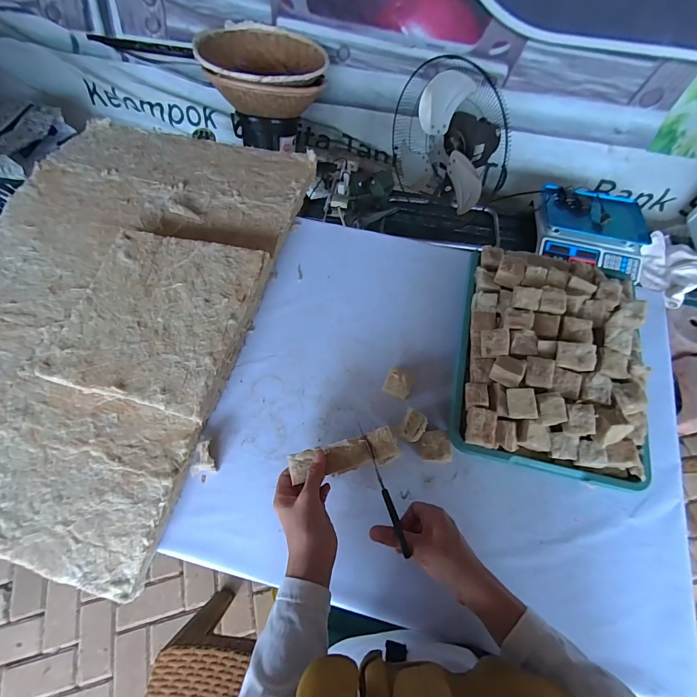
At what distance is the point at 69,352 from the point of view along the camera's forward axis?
1.682ft

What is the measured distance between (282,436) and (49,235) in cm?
58.1

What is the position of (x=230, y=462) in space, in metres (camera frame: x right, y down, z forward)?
(-0.173, 0.167, 0.508)

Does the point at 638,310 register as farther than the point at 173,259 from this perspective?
No

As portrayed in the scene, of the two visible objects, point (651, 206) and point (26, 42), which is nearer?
point (651, 206)

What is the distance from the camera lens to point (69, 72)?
1501 millimetres

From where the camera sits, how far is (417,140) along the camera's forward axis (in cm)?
113.2

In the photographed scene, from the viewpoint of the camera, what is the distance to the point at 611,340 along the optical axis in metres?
0.478

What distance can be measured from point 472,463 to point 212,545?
375mm

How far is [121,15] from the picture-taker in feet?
4.316

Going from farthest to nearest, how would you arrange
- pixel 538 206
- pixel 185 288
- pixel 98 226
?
pixel 538 206
pixel 98 226
pixel 185 288

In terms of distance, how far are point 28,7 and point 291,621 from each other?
2.329 m

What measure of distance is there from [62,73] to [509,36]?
1808mm

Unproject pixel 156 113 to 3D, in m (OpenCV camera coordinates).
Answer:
(-0.820, -1.005, 1.482)

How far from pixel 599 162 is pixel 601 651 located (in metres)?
1.475

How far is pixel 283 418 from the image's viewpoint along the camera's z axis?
533 millimetres

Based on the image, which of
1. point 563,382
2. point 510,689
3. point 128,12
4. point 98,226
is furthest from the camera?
point 128,12

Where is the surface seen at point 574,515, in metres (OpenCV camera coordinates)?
(0.313, 0.232, 0.482)

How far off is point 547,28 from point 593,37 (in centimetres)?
14.1

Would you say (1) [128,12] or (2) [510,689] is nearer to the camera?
(2) [510,689]

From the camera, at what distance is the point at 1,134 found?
4.405ft

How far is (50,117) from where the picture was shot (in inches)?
53.77

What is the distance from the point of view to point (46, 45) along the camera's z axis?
146.4 cm
